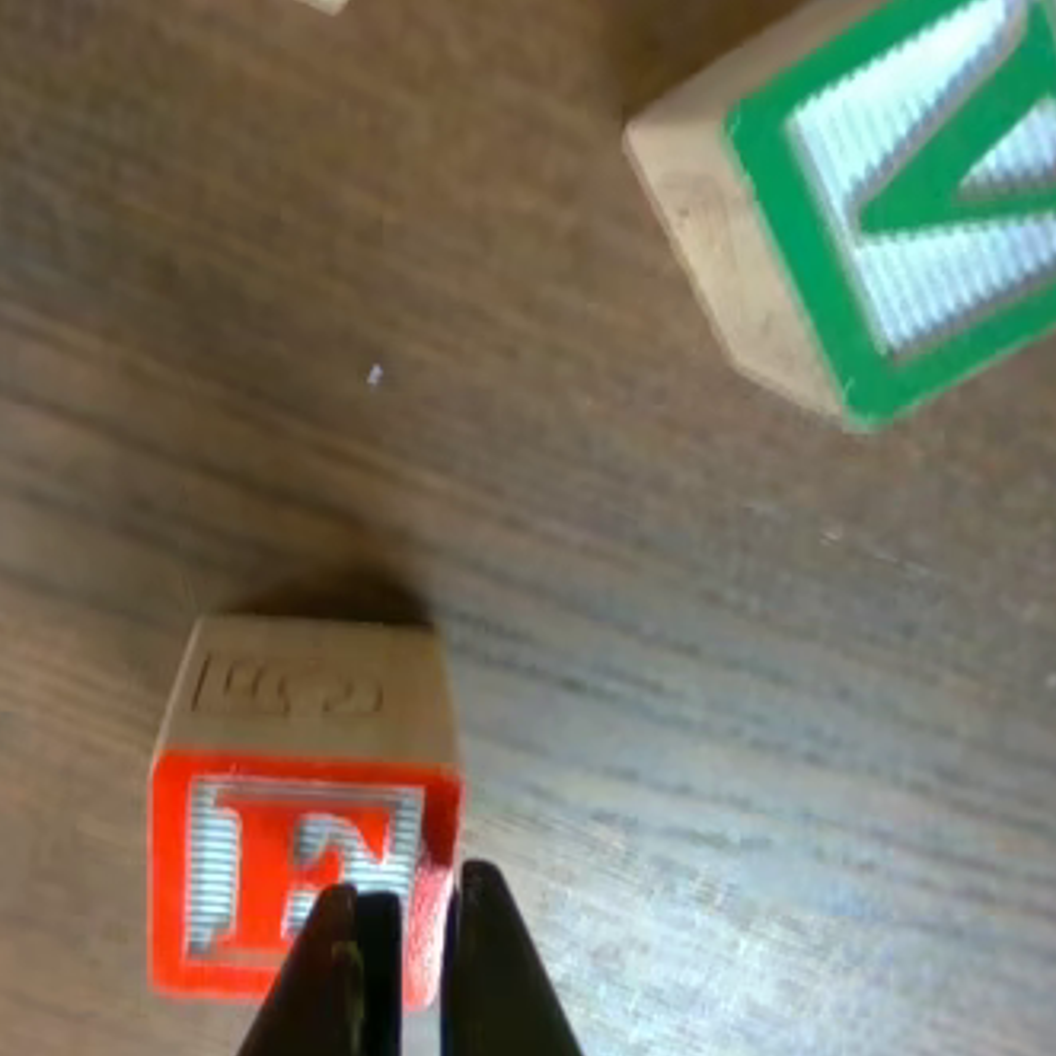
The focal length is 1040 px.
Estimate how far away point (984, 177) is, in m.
0.080
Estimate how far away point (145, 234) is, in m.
0.110
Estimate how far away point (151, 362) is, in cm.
11.5
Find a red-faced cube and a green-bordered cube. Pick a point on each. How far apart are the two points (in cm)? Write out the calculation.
Red-faced cube: at (307, 760), depth ≈ 10.2 cm
Green-bordered cube: at (910, 170), depth ≈ 8.0 cm
Difference across the image ≈ 7.0 cm
Depth difference = 10.2 − 8.0 = 2.2 cm
Straight-line distance = √(difference across the image² + depth difference²) = √(7.0² + 2.2²) = 7.3 cm
